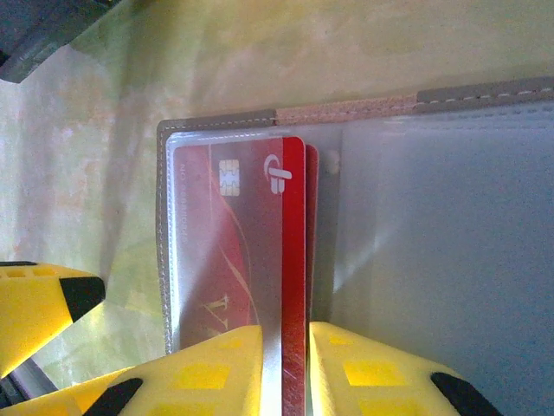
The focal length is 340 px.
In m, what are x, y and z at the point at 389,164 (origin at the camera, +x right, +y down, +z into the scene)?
(0.027, -0.011, 0.082)

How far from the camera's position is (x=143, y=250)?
0.161m

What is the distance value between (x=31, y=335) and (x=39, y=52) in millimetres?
140

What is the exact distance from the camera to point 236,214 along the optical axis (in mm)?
103

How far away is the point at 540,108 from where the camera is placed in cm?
6.3

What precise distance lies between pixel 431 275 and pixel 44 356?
318 millimetres

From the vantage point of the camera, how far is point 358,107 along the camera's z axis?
0.287ft

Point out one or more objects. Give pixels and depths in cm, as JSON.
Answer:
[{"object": "card holder", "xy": [433, 242], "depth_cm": 7.6}, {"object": "red card", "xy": [229, 260], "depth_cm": 10.7}]

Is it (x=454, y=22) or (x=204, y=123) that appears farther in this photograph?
(x=204, y=123)

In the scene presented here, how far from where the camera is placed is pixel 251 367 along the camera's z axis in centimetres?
7.1

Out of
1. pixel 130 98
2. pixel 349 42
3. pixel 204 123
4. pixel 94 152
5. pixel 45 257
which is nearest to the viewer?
pixel 349 42

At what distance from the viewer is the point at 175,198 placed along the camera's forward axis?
0.409 feet

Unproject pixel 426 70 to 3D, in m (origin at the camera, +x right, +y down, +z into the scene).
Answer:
(0.034, -0.032, 0.077)

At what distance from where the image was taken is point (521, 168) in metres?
0.065

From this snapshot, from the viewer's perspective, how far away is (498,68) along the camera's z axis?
0.068 meters

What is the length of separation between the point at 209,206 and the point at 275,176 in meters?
0.031

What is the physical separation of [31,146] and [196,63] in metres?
0.209

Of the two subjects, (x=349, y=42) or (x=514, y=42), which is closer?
(x=514, y=42)
